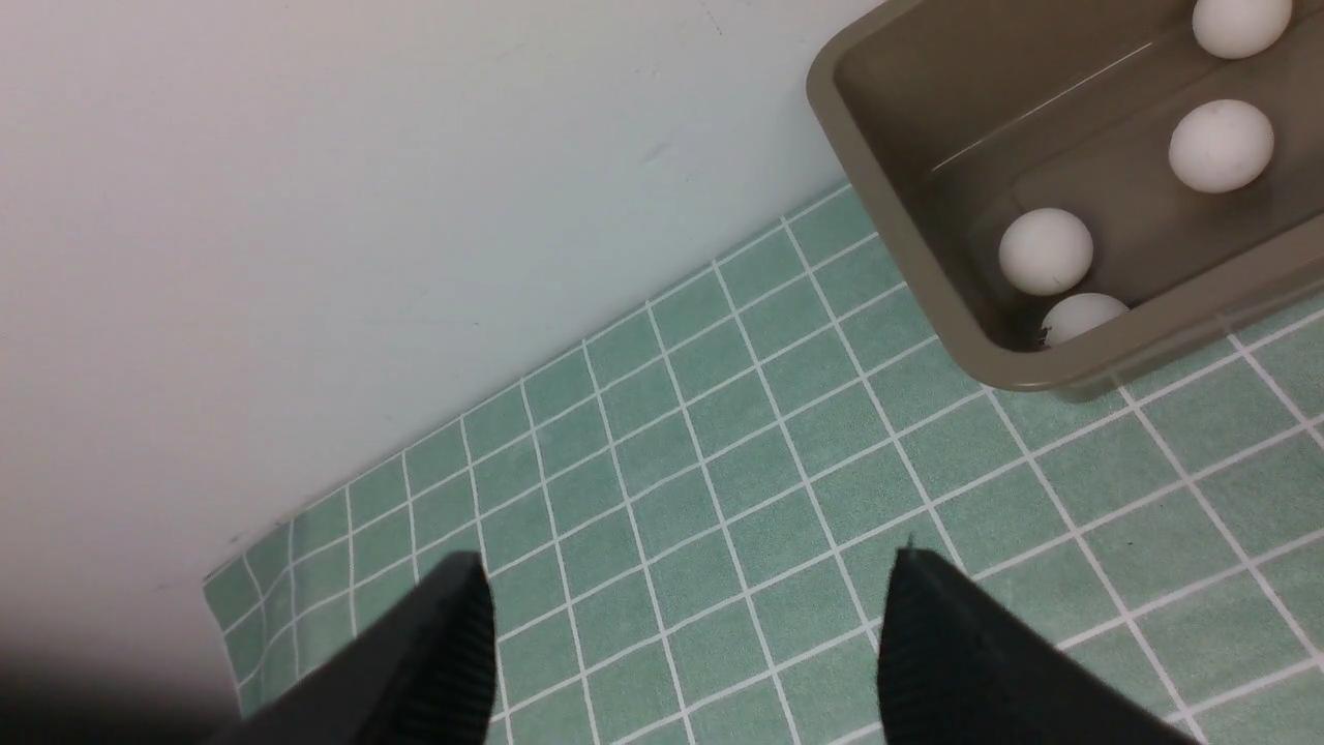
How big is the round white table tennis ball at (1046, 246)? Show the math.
True span ≈ 4.0 cm
Edges: (1046, 208), (1046, 295)
Span in pixels = 295 - 208 = 87 px
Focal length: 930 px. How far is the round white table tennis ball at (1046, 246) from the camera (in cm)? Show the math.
Distance = focal length × true span / span in pixels = 930 × 4.0 / 87 = 42.8 cm
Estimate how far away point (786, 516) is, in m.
0.460
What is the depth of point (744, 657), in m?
0.436
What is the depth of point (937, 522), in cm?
42.2
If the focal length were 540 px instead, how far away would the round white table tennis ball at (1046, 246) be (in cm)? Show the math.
Distance = focal length × true span / span in pixels = 540 × 4.0 / 87 = 24.8 cm
